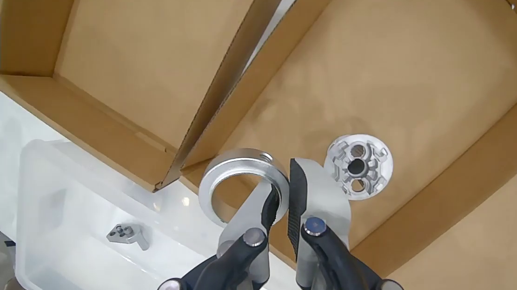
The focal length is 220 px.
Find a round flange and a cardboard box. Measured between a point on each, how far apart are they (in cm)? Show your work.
Round flange: at (358, 160), depth ~ 19.9 cm
Cardboard box: at (131, 26), depth ~ 23.3 cm
Difference in the image plane ~ 27.7 cm
Depth difference = 23.3 - 19.9 = 3.4 cm
Straight-line distance = sqrt(difference in the image plane**2 + depth difference**2) = sqrt(27.7**2 + 3.4**2) = 27.9 cm
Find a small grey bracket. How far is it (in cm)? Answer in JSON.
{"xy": [127, 232], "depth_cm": 29.0}
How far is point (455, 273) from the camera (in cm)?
19.3
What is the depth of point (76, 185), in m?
0.24
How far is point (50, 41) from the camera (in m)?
0.22
